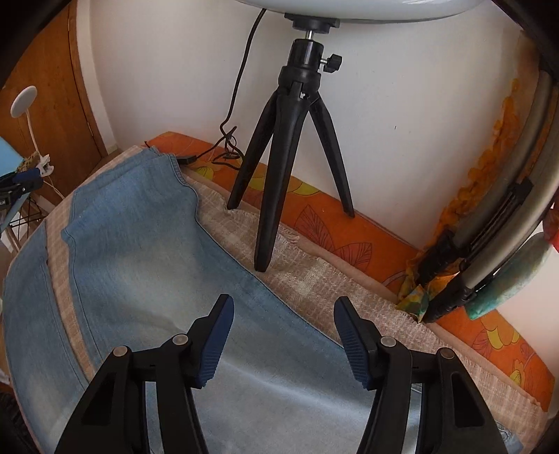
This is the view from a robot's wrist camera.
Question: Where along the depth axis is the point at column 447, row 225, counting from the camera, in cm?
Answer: 14.8

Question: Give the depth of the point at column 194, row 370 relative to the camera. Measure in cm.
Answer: 6.1

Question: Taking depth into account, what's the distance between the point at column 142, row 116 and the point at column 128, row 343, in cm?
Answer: 66.0

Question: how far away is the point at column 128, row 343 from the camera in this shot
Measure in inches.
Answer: 5.7

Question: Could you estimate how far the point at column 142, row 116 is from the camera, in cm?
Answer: 48.1

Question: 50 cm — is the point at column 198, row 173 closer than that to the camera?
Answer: yes

